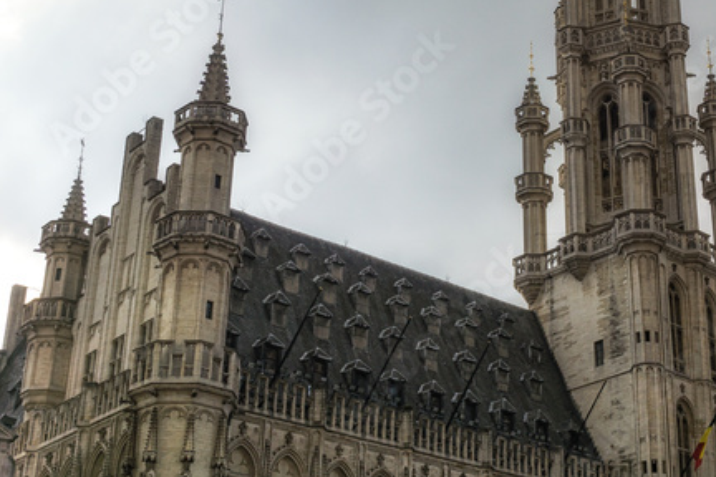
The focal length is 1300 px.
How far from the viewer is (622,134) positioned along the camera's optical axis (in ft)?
227

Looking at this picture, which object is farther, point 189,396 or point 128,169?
point 128,169

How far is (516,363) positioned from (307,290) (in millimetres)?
13424

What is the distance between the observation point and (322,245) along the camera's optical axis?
6182cm

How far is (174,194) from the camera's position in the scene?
171ft

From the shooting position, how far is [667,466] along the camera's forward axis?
6159cm

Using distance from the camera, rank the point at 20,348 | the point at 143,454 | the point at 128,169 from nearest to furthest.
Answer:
the point at 143,454
the point at 128,169
the point at 20,348

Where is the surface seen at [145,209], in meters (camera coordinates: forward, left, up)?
(54.57, 8.60, 1.24)

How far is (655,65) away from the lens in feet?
243

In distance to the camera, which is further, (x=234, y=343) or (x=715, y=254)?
(x=715, y=254)

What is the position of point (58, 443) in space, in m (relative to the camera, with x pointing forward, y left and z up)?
(54.04, 11.65, -7.98)

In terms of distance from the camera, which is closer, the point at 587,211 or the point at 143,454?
the point at 143,454

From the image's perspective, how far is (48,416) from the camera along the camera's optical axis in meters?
56.3

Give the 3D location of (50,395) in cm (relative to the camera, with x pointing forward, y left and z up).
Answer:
(5673, 1262, -640)

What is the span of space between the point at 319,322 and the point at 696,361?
70.5ft

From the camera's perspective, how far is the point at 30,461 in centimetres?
5582

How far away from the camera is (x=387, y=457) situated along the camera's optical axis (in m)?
53.1

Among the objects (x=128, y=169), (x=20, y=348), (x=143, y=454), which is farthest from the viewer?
(x=20, y=348)

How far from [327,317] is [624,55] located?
2552cm

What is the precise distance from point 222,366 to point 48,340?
39.1ft

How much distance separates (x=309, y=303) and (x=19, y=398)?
46.8 ft

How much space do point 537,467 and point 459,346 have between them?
24.9ft

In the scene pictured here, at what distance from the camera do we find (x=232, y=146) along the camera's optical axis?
172 ft
